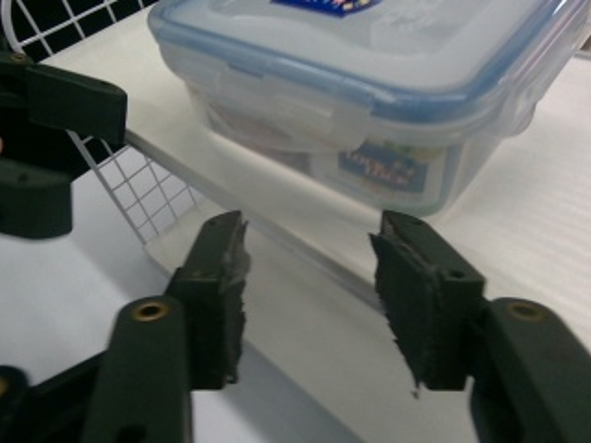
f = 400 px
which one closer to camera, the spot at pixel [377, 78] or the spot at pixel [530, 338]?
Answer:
The spot at pixel [530, 338]
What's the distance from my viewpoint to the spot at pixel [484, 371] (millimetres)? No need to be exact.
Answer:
About 73 millimeters
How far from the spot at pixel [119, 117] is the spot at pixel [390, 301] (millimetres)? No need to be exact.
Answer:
About 137 millimeters
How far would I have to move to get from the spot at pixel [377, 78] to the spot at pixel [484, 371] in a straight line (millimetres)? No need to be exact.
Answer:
About 92 millimeters
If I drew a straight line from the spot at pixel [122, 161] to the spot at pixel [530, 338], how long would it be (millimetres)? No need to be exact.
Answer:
About 505 millimeters
